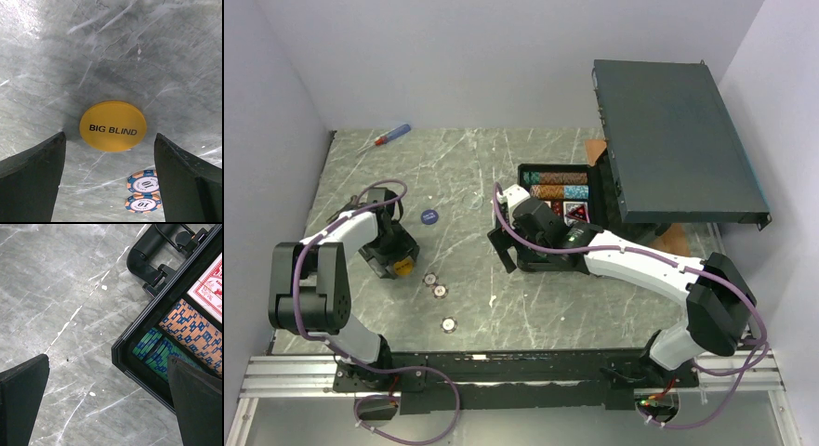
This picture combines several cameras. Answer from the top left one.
- What's the camera depth reading for the yellow button at (112, 126)? Tell me briefly.
- Approximately 14.2 centimetres.
- Could you tell me the width of the yellow button at (112, 126)? Answer in a sentence.
- My estimate is 4.8 centimetres.
